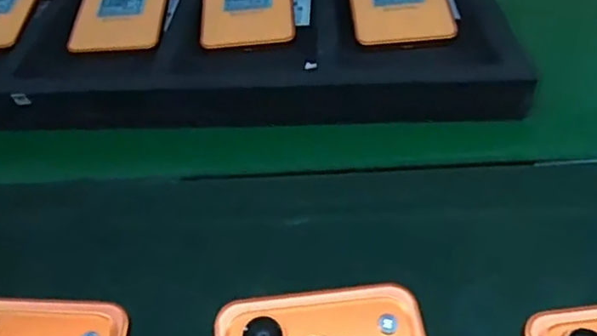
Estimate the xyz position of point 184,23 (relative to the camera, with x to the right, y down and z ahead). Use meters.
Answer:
(-0.092, -0.118, 0.475)

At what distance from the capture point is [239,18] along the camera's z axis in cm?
47.8

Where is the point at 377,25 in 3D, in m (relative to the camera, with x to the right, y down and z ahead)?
(0.059, -0.109, 0.454)

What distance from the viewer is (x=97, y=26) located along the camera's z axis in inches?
19.01

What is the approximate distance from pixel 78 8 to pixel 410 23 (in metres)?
0.279

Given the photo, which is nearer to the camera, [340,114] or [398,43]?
[340,114]

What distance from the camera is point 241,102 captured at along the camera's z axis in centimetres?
37.4

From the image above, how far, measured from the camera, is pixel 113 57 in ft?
1.476

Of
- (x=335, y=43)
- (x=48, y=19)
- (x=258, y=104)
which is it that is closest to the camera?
(x=258, y=104)

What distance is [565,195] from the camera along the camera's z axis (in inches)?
12.61

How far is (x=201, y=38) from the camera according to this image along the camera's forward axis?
0.463m

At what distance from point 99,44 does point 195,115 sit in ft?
0.467

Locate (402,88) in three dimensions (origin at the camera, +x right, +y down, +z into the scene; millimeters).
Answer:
(65, -51, 378)

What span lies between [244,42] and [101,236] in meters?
0.209

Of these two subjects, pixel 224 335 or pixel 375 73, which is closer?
pixel 224 335

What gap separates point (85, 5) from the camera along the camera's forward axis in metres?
0.499

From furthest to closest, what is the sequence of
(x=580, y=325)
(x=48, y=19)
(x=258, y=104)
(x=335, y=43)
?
(x=48, y=19), (x=335, y=43), (x=258, y=104), (x=580, y=325)

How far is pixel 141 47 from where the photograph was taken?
0.466 meters

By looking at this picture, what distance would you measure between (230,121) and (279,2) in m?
0.150

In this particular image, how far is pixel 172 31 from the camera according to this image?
467 mm

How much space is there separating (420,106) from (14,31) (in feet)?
1.121

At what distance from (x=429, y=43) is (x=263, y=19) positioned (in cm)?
13.1

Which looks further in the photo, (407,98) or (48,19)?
(48,19)
